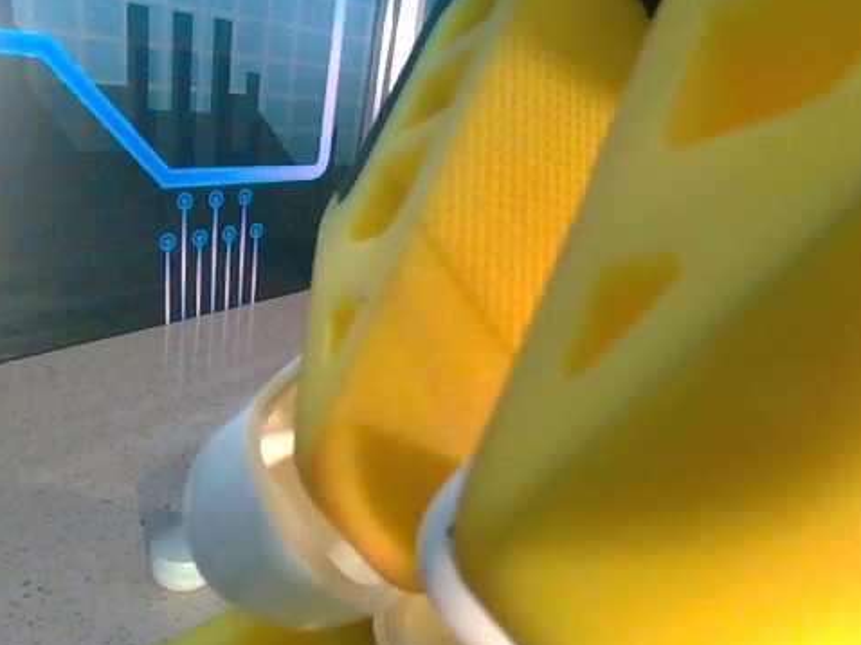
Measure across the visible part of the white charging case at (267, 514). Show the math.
Physical span: about 1.8 cm
Edges: (226, 423), (320, 628)
Span in the image = sqrt((320 - 226)^2 + (628 - 423)^2) = 226 px
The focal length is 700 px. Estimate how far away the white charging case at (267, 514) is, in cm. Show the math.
Distance from the camera = focal length * physical span / span in the image = 700 * 1.8 / 226 = 5.6 cm
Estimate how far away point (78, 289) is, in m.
0.622
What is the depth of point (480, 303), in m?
0.055
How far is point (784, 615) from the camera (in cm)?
2.9
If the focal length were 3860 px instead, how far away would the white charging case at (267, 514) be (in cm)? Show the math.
Distance from the camera = focal length * physical span / span in the image = 3860 * 1.8 / 226 = 30.7 cm
